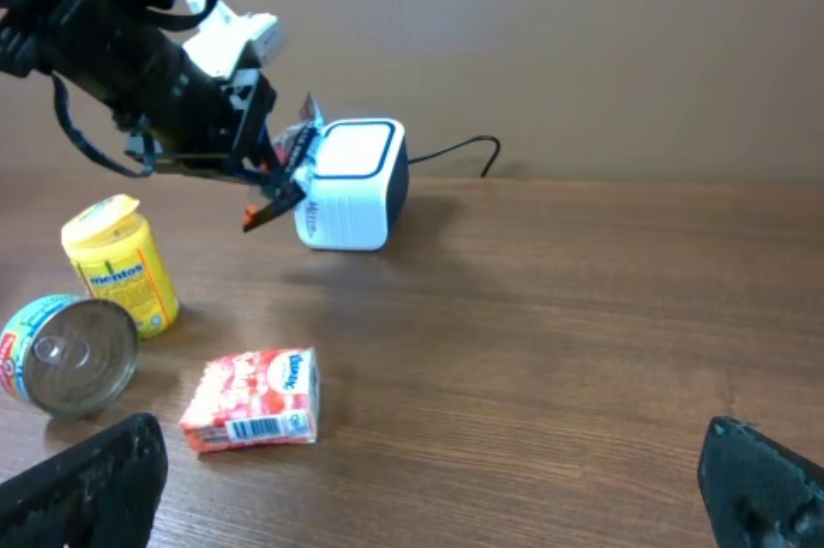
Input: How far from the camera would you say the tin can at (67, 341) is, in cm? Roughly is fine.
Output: About 34 centimeters.
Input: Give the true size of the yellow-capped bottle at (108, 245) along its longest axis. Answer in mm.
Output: About 104 millimeters.
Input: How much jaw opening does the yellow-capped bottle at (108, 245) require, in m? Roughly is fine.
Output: About 0.05 meters.
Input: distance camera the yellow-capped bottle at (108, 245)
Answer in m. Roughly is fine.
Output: About 0.38 meters.
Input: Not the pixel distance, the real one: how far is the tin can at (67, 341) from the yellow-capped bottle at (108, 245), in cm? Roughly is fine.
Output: About 7 centimeters.
